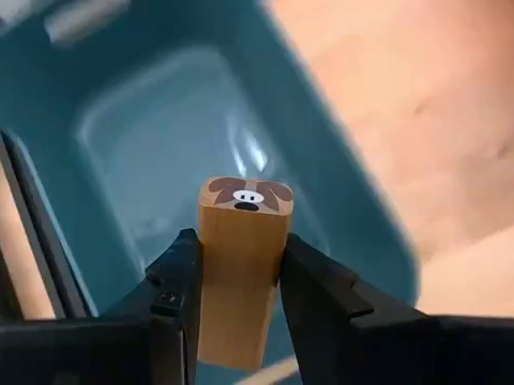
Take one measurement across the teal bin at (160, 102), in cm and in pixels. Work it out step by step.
Physical span ≈ 15.1 cm
Edges: (63, 247), (317, 96)
Apparent span = √((317 - 63)² + (247 - 96)²) = 295 px
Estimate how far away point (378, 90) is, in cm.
22.2
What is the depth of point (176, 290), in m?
0.070
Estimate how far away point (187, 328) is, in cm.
6.8
